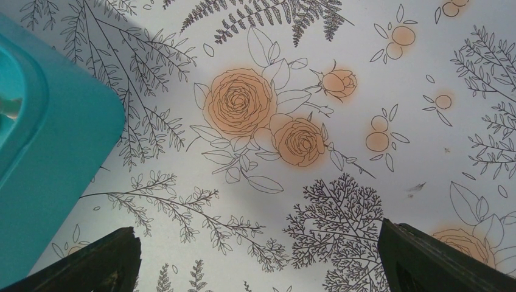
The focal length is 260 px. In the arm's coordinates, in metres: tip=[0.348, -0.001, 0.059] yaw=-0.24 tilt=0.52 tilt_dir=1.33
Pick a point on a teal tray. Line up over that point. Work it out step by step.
Teal tray: at (58, 141)
Where the gripper would land: (265, 216)
Offset right in the image ≈ -0.089 m
Offset up in the image ≈ 0.039 m
Image right, in the arm's axes = (cos(yaw), sin(yaw)) = (cos(-0.24), sin(-0.24)) = (0.971, -0.238)
Image up, in the arm's axes = (-sin(yaw), cos(yaw)) = (0.238, 0.971)
Move = offset right · image right + offset up · image up = -0.089 · (0.971, -0.238) + 0.039 · (0.238, 0.971) = (-0.077, 0.059) m
Goal = tip + move = (0.348, -0.001) + (-0.077, 0.059) = (0.271, 0.058) m
Distance to move = √((-0.077)² + 0.059²) = 0.097 m
Already lined up (within 0.02 m)? 0.097 ≥ 0.02, so no
